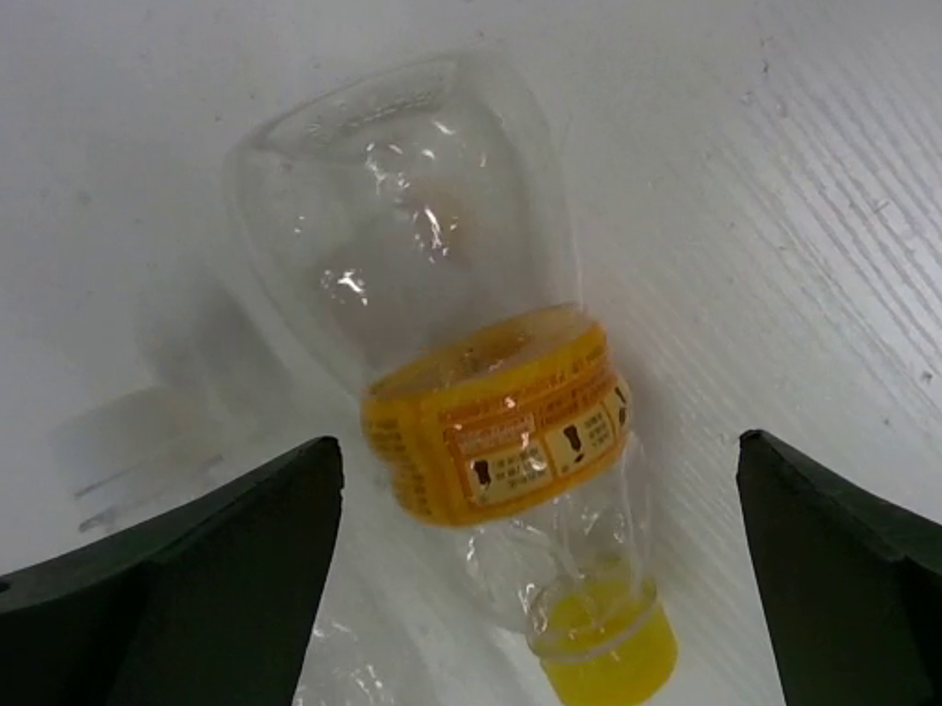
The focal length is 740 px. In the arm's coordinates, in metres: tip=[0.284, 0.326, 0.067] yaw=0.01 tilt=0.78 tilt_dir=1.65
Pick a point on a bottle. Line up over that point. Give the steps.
Bottle: pixel (399, 202)
Going straight down, the gripper lands at: (539, 449)
Gap right in the picture ~ -0.038 m
Gap up in the picture ~ 0.053 m
Picture right, in the arm's axes = (cos(yaw), sin(yaw)) = (cos(0.01), sin(0.01)) = (1.000, 0.010)
Picture up, in the arm's axes = (-sin(yaw), cos(yaw)) = (-0.010, 1.000)
Move = gap right * picture right + gap up * picture up = -0.038 * (1.000, 0.010) + 0.053 * (-0.010, 1.000) = (-0.039, 0.053) m
Goal = tip + move = (0.284, 0.326) + (-0.039, 0.053) = (0.245, 0.379) m
Length of the move = sqrt((-0.039)**2 + 0.053**2) = 0.066 m
Lined up already (within 0.02 m)? 0.066 >= 0.02, so no
